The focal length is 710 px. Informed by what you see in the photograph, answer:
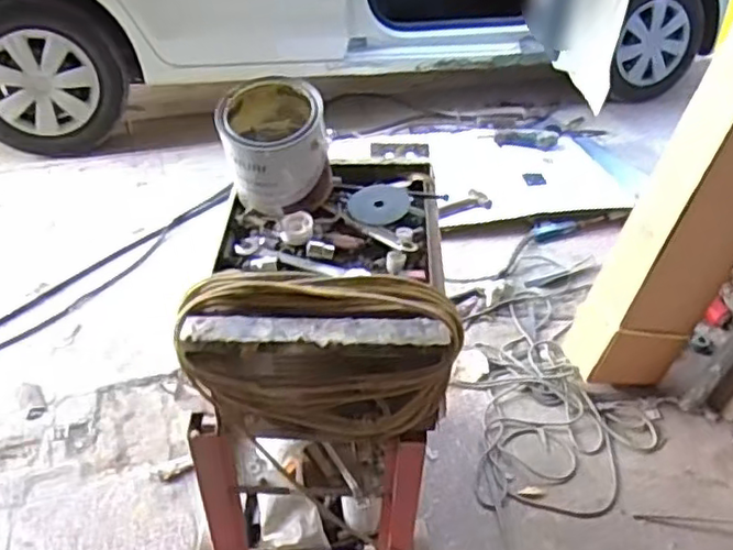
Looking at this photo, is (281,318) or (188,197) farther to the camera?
(188,197)

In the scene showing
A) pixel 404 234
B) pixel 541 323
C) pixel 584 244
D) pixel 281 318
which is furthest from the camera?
pixel 584 244

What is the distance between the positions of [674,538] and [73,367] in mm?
1594

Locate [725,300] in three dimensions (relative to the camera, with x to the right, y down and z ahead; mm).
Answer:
(1181, 85, 2301)

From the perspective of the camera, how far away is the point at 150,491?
171.2cm

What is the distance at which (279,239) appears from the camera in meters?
1.052

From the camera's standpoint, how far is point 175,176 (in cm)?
270.8

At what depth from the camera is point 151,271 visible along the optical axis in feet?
7.490

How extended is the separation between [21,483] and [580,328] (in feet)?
4.844

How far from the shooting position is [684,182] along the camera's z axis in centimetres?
163.1

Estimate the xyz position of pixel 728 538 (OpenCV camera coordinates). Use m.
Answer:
(0.837, 0.610, 1.622)

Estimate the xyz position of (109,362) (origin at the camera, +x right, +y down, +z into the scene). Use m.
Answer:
(-0.710, 0.241, 1.992)

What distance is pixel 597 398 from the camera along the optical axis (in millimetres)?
1919

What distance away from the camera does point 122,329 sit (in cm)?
207.9

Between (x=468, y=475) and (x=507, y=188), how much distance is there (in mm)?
1266

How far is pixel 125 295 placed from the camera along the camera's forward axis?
2.193m

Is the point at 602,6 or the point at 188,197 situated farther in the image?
the point at 188,197

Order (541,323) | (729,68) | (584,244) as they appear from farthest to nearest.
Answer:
(584,244) → (541,323) → (729,68)

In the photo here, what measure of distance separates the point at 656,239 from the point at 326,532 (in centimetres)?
102.7

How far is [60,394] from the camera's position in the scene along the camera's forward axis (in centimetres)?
190.6

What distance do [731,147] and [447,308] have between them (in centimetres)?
99.3

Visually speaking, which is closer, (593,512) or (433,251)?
(433,251)

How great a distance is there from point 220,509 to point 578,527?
0.852 m
